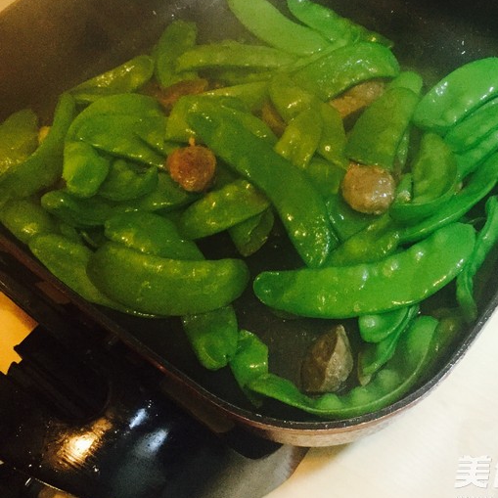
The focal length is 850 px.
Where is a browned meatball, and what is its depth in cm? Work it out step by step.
Pixel: (327, 362)
Edge pixels: (313, 391), (343, 328)
Span in pixels = sqrt((343 - 313)^2 + (391 - 328)^2) = 70 px
True span ≈ 2.6 cm
Depth = focal length * true span / span in pixels = 850 * 2.6 / 70 = 31.6 cm
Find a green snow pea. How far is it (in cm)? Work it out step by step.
Pixel: (371, 280)
Edge pixels: (261, 301), (471, 252)
Span in pixels = sqrt((471 - 261)^2 + (301 - 252)^2) = 216 px
True span ≈ 8.1 cm
Depth = focal length * true span / span in pixels = 850 * 8.1 / 216 = 31.9 cm
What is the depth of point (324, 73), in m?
0.395
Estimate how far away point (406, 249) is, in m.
0.335
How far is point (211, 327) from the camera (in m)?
0.321
